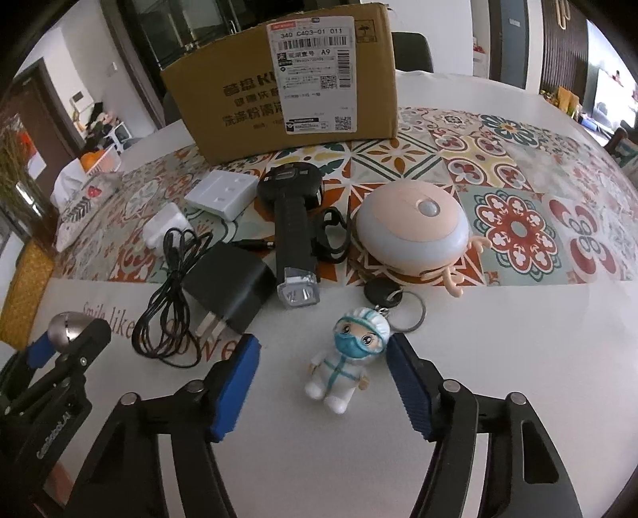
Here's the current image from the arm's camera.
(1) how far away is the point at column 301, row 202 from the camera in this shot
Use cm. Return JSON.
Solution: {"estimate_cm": 16.1}
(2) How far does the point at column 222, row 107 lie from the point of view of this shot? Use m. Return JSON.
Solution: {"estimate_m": 0.193}
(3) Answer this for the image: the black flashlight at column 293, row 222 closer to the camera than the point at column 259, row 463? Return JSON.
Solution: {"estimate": false}
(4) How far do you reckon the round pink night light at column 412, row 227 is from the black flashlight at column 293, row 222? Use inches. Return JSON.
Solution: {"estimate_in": 2.8}
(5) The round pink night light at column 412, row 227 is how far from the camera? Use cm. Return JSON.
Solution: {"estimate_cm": 12.5}
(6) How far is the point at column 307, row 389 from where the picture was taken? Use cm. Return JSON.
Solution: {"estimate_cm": 10.7}
